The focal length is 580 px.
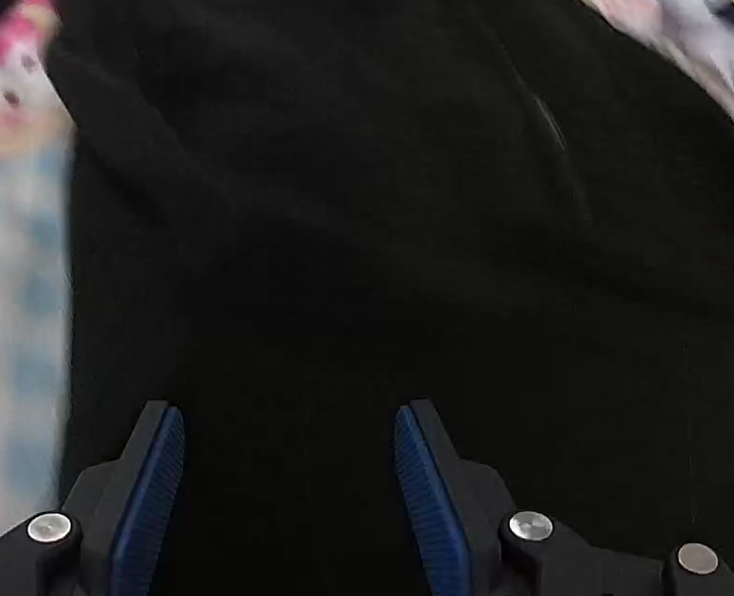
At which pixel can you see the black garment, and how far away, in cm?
(393, 168), 23.5 cm

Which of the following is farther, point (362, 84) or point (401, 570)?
point (362, 84)

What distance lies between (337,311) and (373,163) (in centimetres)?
8.1

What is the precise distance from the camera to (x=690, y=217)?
274 mm

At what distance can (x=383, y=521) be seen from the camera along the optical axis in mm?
155

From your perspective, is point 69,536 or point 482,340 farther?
point 482,340

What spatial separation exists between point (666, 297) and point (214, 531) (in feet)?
0.643

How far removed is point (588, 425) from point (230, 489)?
0.391 ft

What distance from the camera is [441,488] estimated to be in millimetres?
93

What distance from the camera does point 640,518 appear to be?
0.175m

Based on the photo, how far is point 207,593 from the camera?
0.437ft

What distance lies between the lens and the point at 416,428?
111 mm

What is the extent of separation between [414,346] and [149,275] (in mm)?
85

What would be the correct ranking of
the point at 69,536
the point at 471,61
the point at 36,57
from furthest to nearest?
1. the point at 471,61
2. the point at 36,57
3. the point at 69,536

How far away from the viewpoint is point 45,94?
0.666ft

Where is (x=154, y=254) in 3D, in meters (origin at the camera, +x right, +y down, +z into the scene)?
(-0.065, -0.013, 0.171)

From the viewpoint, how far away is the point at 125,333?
0.523ft

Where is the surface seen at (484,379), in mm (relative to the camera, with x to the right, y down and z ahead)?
(38, 26, 184)
